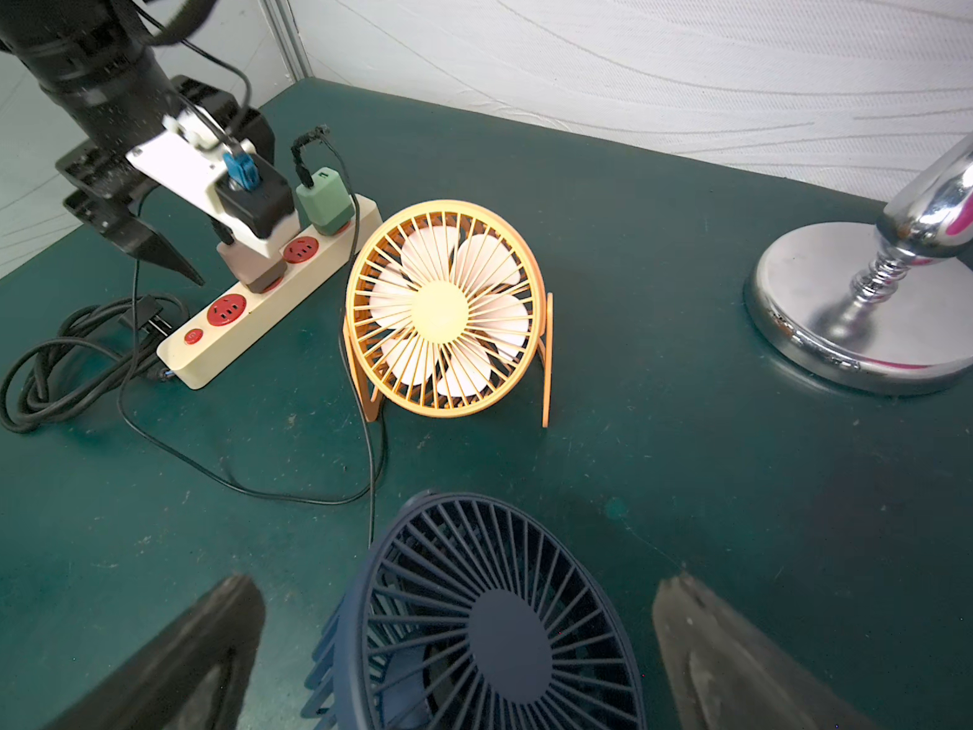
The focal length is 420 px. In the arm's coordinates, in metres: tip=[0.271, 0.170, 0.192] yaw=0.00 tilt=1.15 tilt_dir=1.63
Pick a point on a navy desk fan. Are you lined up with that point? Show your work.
Navy desk fan: at (505, 632)
Going straight down, the gripper lands at: (473, 652)
Offset right in the image ≈ 0.012 m
Offset up in the image ≈ 0.007 m
Image right, in the arm's axes = (cos(yaw), sin(yaw)) = (cos(0.00), sin(0.00)) = (1.000, 0.000)
Image up, in the arm's axes = (-sin(yaw), cos(yaw)) = (0.000, 1.000)
Move = offset right * image right + offset up * image up = 0.012 * (1.000, 0.000) + 0.007 * (0.000, 1.000) = (0.012, 0.007) m
Target = tip + move = (0.271, 0.170) + (0.012, 0.007) = (0.283, 0.177) m
Distance to move = sqrt(0.012^2 + 0.007^2) = 0.014 m
Lined up (within 0.02 m)? 0.014 < 0.02, so yes
